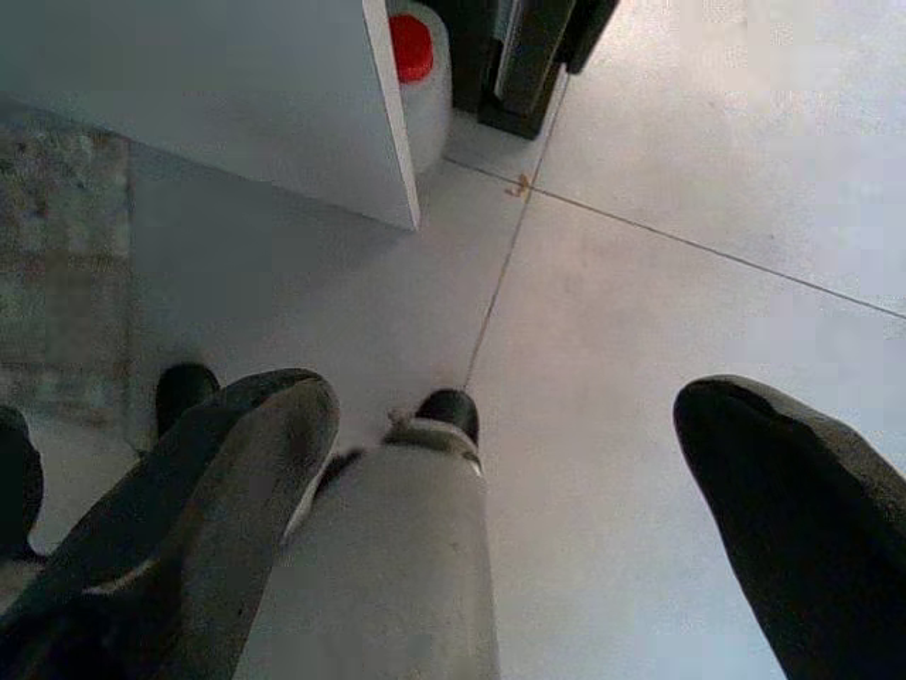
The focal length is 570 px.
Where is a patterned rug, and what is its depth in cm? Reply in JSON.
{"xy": [64, 170], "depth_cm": 61.7}
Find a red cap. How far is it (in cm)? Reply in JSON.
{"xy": [414, 53], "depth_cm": 37.5}
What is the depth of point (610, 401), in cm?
63.0
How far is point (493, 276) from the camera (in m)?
0.627
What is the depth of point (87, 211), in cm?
62.0
